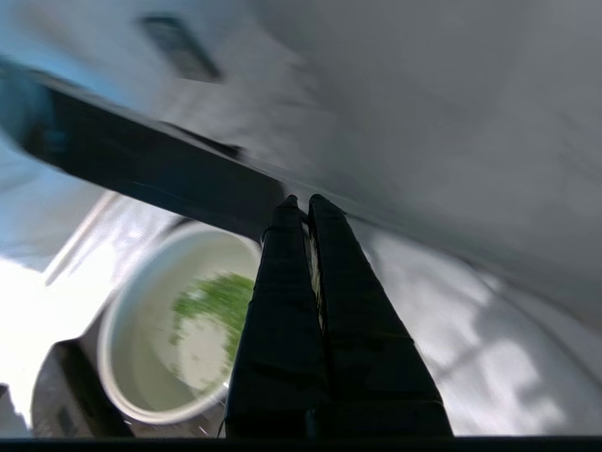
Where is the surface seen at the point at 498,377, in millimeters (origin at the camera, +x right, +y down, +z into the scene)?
(189, 146, 398)

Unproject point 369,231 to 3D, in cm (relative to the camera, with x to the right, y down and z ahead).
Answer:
(8.4, 0.7, 50.4)

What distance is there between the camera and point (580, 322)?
1.276 feet

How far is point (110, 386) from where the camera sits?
1.388 ft

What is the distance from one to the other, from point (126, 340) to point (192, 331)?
0.079 meters

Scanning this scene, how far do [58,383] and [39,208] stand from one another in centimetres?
51.6

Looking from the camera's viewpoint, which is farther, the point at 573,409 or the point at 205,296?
the point at 205,296

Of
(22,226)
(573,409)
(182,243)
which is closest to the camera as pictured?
(573,409)

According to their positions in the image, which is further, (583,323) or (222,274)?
(222,274)

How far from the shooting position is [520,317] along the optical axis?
1.349ft

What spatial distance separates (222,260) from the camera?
510mm

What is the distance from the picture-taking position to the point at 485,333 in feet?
1.379

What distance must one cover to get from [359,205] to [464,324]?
17.4 cm

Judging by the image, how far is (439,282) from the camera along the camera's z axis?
461 mm

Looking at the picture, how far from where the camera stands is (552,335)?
39.3cm

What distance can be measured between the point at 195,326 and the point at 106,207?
49.9 centimetres

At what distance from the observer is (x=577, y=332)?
1.267 ft
